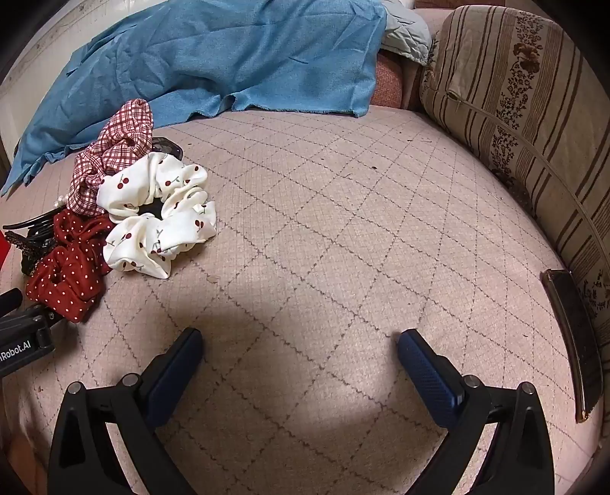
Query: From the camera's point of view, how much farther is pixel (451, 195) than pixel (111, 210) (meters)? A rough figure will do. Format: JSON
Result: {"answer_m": 0.09}
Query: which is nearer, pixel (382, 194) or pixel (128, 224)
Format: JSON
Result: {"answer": "pixel (128, 224)"}
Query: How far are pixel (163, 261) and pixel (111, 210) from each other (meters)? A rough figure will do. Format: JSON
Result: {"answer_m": 0.05}
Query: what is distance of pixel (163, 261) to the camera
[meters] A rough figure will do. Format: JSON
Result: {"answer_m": 0.12}
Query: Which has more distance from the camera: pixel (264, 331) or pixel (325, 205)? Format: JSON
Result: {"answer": "pixel (325, 205)"}
